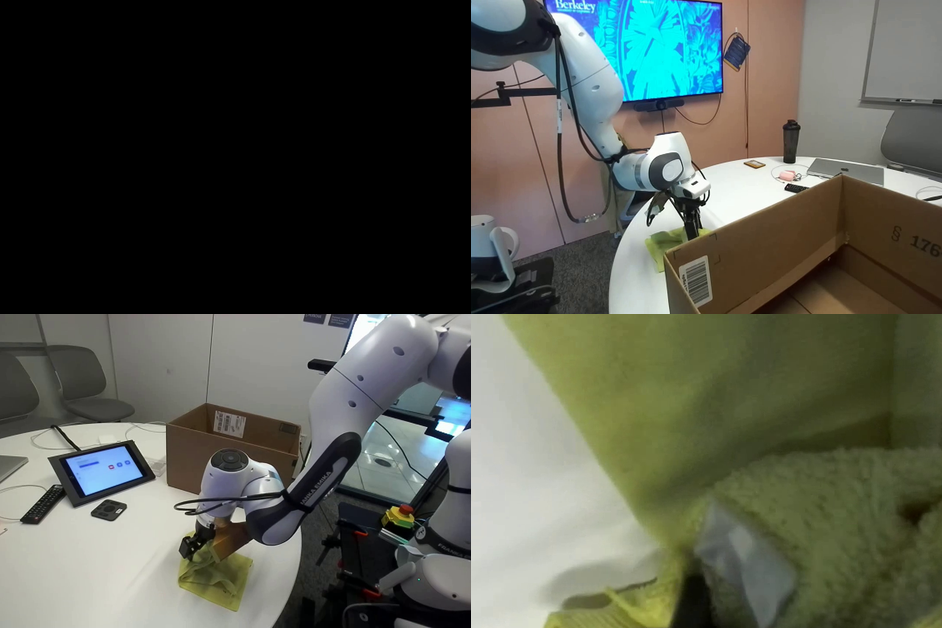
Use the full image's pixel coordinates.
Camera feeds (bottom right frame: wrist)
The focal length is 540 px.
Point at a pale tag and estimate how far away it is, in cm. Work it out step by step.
Position in the image: (755, 570)
Opposite edges: (708, 515), (782, 606)
Size in pixels = √((782 − 708)² + (606 − 515)²) = 117 px
True size ≈ 3.1 cm
Distance = focal length × true size ÷ size in pixels = 540 × 3.1 ÷ 117 = 14.3 cm
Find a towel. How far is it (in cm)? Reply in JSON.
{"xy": [752, 365], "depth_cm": 13.9}
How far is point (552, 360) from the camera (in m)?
0.140
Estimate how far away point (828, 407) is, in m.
0.144
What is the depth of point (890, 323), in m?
0.134
